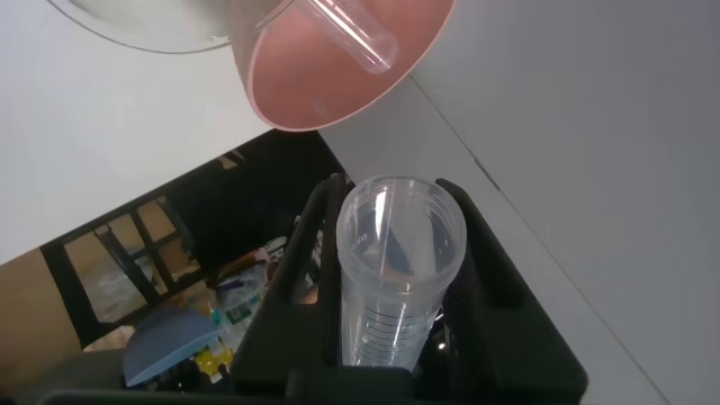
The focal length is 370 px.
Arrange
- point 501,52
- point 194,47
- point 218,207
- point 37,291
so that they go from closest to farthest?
point 194,47 → point 501,52 → point 218,207 → point 37,291

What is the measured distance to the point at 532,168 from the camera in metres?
0.352

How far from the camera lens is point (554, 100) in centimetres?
30.6

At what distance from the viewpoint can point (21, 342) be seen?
1715mm

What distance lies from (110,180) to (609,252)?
1.459ft

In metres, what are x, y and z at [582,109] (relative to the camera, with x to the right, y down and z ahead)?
(0.182, -0.078, 0.293)

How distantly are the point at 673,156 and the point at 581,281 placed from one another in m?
0.158

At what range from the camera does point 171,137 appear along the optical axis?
1.008 feet

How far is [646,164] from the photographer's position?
278mm

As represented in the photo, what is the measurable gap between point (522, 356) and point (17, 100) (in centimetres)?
27.5

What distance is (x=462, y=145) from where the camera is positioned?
0.421m

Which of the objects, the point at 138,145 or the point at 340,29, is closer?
the point at 340,29

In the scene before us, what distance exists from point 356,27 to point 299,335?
248 mm

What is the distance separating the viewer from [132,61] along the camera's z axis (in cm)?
22.4

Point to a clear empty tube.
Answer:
(354,33)

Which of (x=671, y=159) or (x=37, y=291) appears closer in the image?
(x=671, y=159)

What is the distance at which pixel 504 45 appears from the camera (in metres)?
0.315

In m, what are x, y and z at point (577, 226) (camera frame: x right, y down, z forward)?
(0.209, 0.019, 0.344)
